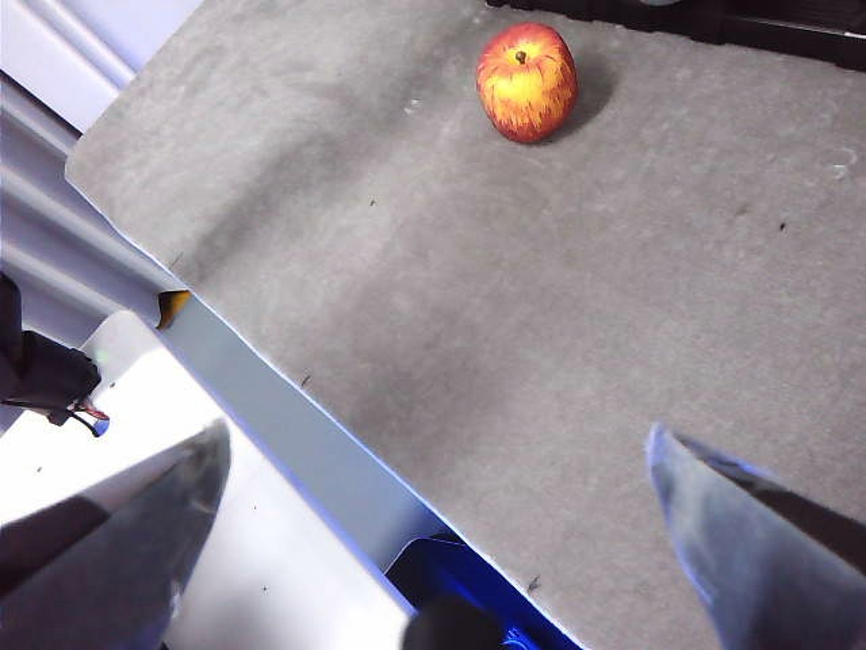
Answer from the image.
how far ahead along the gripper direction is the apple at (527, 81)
0.322 m

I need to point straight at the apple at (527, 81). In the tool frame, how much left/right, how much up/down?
Right 0.056 m, then up 0.075 m

